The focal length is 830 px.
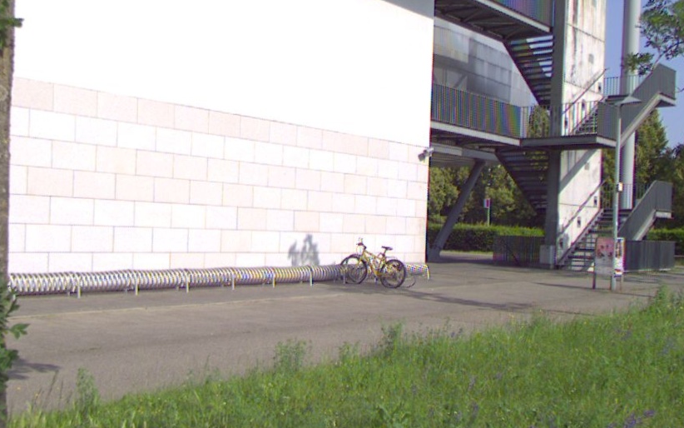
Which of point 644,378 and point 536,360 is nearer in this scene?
point 644,378

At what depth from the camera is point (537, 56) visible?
33255 millimetres

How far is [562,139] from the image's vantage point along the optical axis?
1151 inches

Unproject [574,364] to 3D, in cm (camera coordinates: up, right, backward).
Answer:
(-123, 192, -732)

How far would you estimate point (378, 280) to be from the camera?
64.0 feet

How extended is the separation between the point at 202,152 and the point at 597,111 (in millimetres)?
19669

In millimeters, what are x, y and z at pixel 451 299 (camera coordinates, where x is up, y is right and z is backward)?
(-1557, 1993, -16007)

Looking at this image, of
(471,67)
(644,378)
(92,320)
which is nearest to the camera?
(644,378)

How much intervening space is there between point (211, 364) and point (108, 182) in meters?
7.41

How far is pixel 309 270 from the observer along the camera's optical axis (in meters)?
18.2

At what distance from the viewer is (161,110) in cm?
1535

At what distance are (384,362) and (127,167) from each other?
9.03 m

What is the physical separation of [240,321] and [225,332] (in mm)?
1317

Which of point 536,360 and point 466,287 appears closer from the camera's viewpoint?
point 536,360

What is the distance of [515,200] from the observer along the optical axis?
74558 millimetres

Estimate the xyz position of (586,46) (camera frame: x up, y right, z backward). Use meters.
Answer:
(5.77, 8.56, -31.57)

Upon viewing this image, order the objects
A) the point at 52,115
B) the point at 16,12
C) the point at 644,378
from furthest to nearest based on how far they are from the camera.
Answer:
the point at 52,115 > the point at 644,378 > the point at 16,12

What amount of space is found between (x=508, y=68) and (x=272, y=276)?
68.1ft

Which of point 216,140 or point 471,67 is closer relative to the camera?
point 216,140

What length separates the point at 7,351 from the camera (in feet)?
25.9

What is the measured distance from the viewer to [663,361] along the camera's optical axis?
25.7ft

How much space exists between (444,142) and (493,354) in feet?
77.6

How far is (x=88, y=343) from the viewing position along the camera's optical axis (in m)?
8.66
